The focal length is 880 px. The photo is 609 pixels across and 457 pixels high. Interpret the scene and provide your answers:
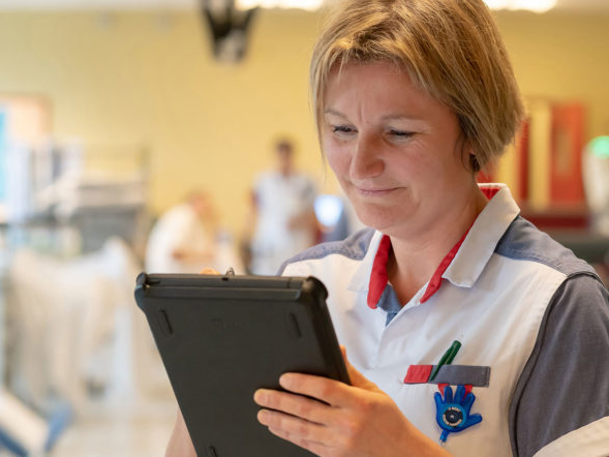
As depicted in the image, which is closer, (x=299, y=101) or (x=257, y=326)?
(x=257, y=326)

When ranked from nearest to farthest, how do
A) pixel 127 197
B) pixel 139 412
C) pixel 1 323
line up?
pixel 1 323
pixel 139 412
pixel 127 197

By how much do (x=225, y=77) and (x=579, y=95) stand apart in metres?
4.46

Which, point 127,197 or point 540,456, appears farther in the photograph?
point 127,197

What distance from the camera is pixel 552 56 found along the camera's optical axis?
1107cm

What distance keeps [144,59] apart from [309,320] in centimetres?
1052

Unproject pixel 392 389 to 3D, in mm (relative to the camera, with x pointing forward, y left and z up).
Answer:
(1012, -101, -186)

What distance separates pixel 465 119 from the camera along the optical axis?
0.96m

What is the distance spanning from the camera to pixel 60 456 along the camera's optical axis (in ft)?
13.4

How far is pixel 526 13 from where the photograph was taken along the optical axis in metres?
11.0

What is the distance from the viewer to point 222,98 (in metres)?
10.9

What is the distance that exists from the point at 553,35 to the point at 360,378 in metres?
11.0

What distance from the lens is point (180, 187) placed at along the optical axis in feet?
35.8

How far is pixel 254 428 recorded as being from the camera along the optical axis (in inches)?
36.8

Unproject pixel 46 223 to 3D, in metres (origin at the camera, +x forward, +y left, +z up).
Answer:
(6.19, 1.80, 0.03)

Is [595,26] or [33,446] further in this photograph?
[595,26]

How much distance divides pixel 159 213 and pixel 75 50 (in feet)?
7.37

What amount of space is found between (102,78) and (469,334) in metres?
10.4

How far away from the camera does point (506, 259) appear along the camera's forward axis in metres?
1.00

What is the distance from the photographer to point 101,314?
4.84 metres

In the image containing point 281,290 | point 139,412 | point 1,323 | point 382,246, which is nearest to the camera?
point 281,290

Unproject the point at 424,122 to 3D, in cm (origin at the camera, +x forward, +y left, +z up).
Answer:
(93, -13, 11)

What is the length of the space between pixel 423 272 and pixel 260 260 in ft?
19.7
